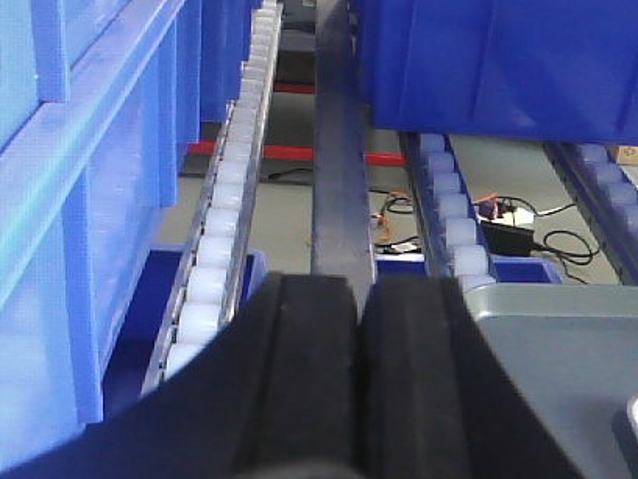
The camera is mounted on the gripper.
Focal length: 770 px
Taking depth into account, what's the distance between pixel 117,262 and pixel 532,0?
The straight-line distance between pixel 117,262 and pixel 532,0 is 42.1 centimeters.
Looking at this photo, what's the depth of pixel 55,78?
Pixel 55,78 sits 26.2 centimeters from the camera.
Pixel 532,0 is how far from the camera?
Pixel 532,0 is at a depth of 62.9 centimeters.
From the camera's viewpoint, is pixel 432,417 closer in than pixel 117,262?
yes
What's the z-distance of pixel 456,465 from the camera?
Seen from the camera, pixel 456,465 lies at a depth of 7.6 centimeters.
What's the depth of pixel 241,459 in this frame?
Measured from the camera, pixel 241,459 is 7.4 centimeters away.
